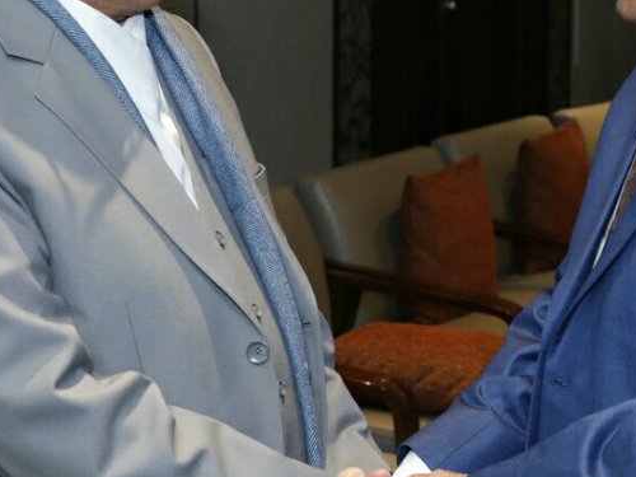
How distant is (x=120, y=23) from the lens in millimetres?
1930

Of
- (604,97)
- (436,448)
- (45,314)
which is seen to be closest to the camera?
(45,314)

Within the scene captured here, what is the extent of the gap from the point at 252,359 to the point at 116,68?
1.28 ft

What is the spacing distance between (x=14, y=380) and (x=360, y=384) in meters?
2.10

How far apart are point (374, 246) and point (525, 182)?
932mm

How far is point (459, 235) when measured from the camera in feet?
15.4

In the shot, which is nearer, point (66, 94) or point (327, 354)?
point (66, 94)

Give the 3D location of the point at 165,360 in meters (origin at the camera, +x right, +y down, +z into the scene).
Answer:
(-0.17, 0.14, 1.77)

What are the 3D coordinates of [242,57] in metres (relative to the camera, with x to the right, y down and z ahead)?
(-0.28, -0.66, 5.69)

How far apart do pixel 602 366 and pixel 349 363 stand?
84.3 inches

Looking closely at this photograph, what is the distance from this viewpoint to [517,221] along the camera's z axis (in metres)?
5.53

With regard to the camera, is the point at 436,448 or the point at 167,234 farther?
the point at 436,448

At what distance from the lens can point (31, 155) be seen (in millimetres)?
1720

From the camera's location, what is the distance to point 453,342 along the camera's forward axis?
4.10 metres

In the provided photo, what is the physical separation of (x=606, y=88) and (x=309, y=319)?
756 centimetres

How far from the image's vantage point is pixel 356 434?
7.00 ft

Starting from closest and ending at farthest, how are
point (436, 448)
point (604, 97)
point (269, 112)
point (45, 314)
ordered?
point (45, 314), point (436, 448), point (269, 112), point (604, 97)

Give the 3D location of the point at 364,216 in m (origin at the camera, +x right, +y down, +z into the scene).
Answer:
(0.14, -0.07, 4.71)

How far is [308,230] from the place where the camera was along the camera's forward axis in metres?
4.43

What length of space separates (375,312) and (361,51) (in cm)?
203

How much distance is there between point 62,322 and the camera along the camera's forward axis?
1.70 metres

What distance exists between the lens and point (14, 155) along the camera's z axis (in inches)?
67.2

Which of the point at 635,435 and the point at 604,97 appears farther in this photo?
the point at 604,97
